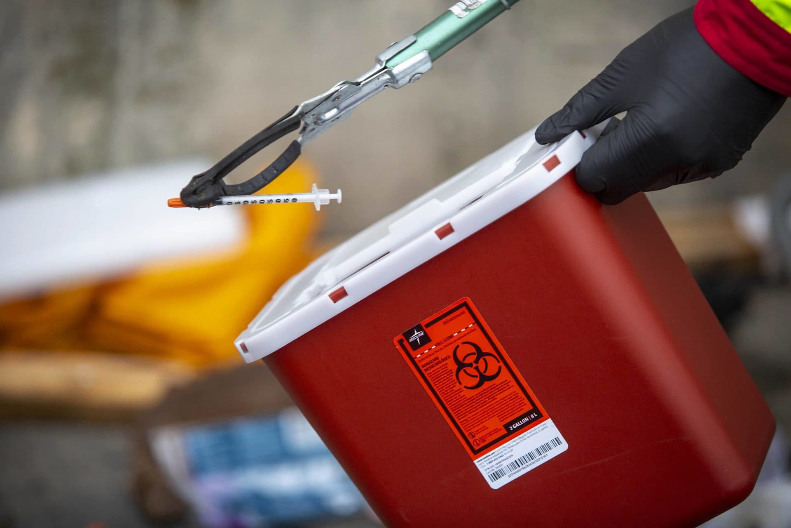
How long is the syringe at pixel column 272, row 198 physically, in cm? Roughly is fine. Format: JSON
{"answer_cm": 11}
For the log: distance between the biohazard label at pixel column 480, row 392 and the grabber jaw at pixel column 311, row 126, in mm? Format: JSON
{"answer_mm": 195}
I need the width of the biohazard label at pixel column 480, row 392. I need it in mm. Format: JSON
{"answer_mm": 50}
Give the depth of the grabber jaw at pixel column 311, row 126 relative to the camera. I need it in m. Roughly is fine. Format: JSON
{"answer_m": 0.53}
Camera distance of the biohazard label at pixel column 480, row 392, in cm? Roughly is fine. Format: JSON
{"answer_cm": 50}
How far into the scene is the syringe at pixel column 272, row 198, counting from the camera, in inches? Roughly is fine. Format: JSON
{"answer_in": 20}
